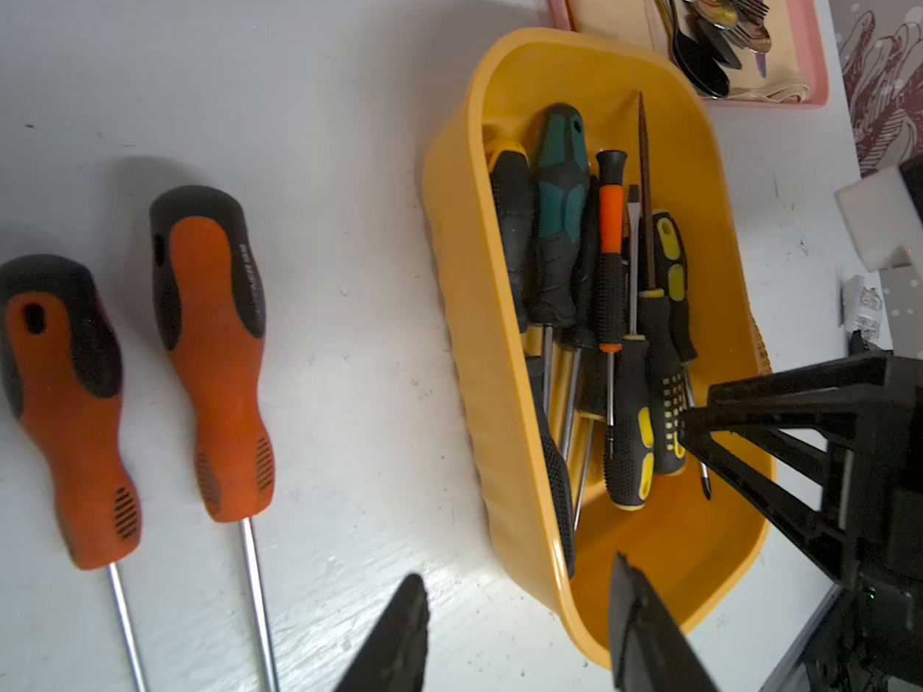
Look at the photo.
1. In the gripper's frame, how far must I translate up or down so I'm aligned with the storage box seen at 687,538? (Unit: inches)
Down 5.1 in.
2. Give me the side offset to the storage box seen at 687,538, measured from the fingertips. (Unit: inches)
Right 3.5 in.
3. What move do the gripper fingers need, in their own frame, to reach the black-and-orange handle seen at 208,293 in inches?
Left 3.7 in, up 1.0 in and forward 2.9 in.
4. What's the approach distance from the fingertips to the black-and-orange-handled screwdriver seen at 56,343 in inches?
Approximately 2.0 in.
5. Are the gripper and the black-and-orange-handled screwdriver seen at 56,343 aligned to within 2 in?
No.
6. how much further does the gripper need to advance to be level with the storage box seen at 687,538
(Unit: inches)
Approximately 4.7 in.
